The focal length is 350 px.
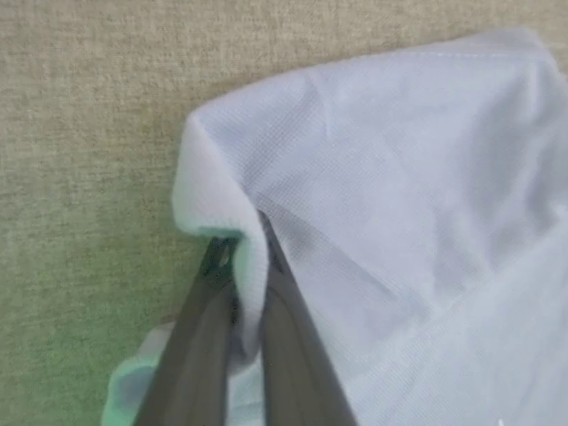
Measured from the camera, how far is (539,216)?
0.467ft

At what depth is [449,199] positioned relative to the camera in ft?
0.430

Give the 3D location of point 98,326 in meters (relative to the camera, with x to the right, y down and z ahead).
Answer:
(-0.051, 0.031, 0.090)

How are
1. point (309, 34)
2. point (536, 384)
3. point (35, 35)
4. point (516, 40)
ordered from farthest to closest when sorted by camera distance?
1. point (536, 384)
2. point (516, 40)
3. point (309, 34)
4. point (35, 35)

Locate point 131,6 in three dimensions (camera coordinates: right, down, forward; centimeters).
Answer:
(-3.9, -5.4, 8.2)

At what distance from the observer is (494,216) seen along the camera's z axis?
13.8 centimetres

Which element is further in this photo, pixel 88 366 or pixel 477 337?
pixel 477 337

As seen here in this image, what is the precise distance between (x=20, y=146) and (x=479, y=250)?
0.151 meters

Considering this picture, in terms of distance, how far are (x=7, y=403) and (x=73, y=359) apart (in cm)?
2.2

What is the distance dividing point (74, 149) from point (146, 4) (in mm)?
43

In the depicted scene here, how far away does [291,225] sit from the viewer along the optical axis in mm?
109

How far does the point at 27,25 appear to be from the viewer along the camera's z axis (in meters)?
0.075

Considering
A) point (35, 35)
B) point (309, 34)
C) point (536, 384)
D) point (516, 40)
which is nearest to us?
point (35, 35)

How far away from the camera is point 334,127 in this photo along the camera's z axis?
109 mm

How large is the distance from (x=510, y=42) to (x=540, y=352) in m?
0.123

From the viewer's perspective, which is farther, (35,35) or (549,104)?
(549,104)

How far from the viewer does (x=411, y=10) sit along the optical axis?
108 mm

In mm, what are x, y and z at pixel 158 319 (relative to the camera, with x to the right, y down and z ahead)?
(-36, 30, 96)

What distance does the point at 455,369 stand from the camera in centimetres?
14.1

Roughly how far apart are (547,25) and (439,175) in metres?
0.064

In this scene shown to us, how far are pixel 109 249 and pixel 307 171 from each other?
0.202ft

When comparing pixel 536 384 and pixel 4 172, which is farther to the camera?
pixel 536 384

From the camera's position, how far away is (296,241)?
0.110m
